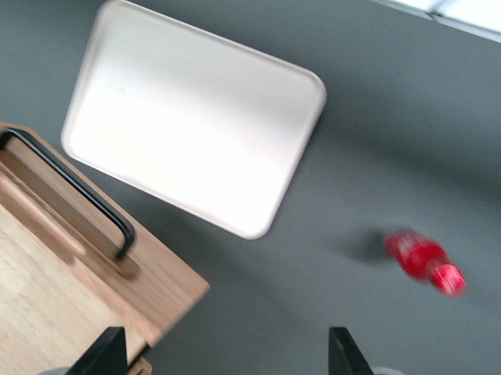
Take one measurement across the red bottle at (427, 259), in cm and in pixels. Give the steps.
Real size ≈ 4.9 cm
Opposite edges: (412, 275), (440, 247)
Size in the image = √((440 - 412)² + (275 - 247)²) = 40 px
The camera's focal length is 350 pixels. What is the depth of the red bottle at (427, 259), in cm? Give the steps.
Distance = focal length × real size / size in the image = 350 × 4.9 / 40 = 42.9 cm
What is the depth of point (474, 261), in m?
0.504
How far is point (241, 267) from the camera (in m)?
0.562
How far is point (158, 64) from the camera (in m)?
0.543
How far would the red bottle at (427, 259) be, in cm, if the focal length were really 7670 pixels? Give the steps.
Distance = focal length × real size / size in the image = 7670 × 4.9 / 40 = 939.6 cm
